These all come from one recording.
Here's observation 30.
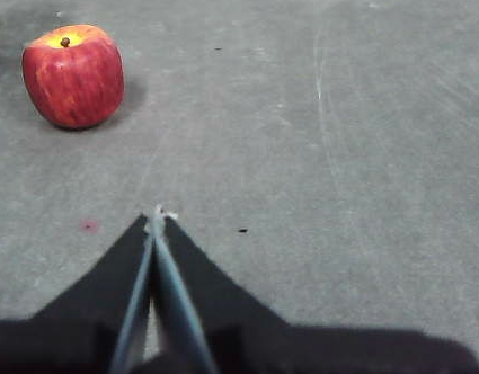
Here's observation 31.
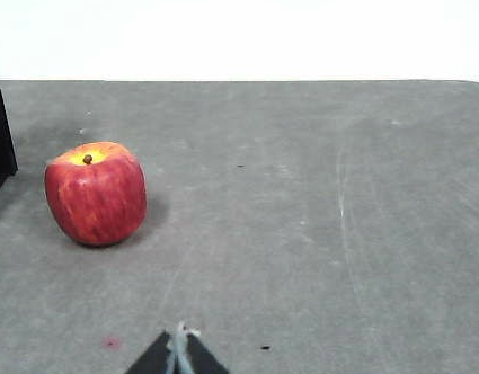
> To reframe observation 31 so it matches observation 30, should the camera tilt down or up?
down
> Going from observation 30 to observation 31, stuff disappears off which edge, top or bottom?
bottom
